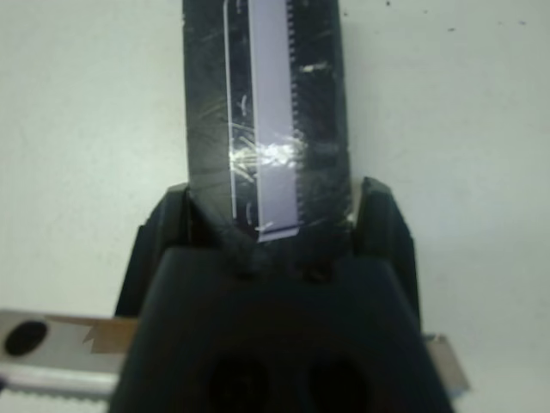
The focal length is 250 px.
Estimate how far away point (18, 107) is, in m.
0.128
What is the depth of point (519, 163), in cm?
11.9
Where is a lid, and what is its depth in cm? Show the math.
Position in the image: (275, 121)
Endpoints: (188, 134), (347, 129)
Size in the image = sqrt((347 - 188)**2 + (134 - 129)**2) = 159 px
Physical size ~ 5.5 cm
Distance = focal length * physical size / size in the image = 250 * 5.5 / 159 = 8.6 cm
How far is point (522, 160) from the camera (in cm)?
11.9
